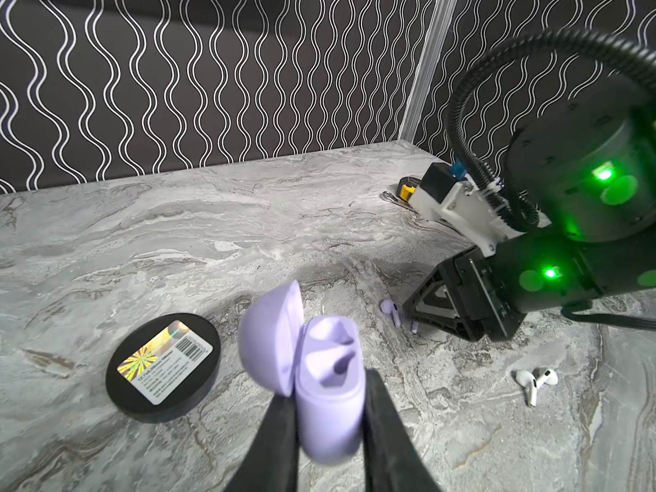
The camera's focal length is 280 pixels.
Depth of the surface at x=349, y=297 from the viewer? Use a full sentence.
=> Looking through the camera, the surface at x=349, y=297 is about 346 mm away.
Tell me how far it is between the lilac charging case at x=331, y=417 and the surface at x=604, y=459. Use a full sentence.
=> The straight-line distance between the lilac charging case at x=331, y=417 and the surface at x=604, y=459 is 334 mm.
Check: the surface at x=604, y=459 nearer than 200 mm to camera? (Y/N)
=> N
What's the depth to the lilac charging case at x=331, y=417? Use a full sentence.
=> The lilac charging case at x=331, y=417 has a depth from the camera of 71 mm.
Which of the surface at x=275, y=90 or the surface at x=563, y=154 is the shorter distance from the camera? Use a full sentence.
=> Between the surface at x=275, y=90 and the surface at x=563, y=154, the one closer to the camera is the surface at x=563, y=154.
